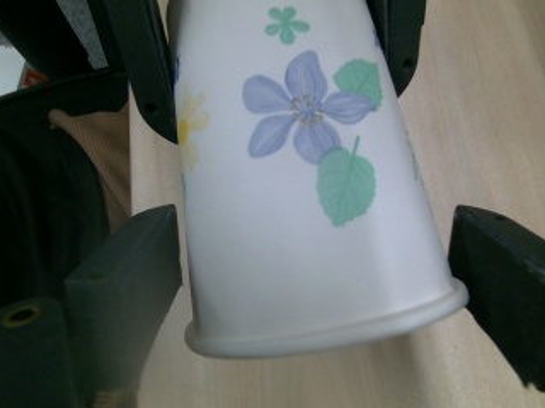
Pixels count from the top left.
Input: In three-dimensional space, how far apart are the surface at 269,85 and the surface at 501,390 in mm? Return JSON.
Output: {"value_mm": 134}
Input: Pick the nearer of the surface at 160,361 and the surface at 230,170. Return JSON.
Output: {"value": "surface at 230,170"}
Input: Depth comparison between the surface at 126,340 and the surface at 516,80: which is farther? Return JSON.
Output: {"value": "surface at 516,80"}
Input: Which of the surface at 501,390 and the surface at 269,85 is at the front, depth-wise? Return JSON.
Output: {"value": "surface at 269,85"}
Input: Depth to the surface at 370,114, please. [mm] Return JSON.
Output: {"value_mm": 71}
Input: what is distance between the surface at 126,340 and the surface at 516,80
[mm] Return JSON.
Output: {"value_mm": 178}
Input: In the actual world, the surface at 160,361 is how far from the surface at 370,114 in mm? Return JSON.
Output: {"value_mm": 129}
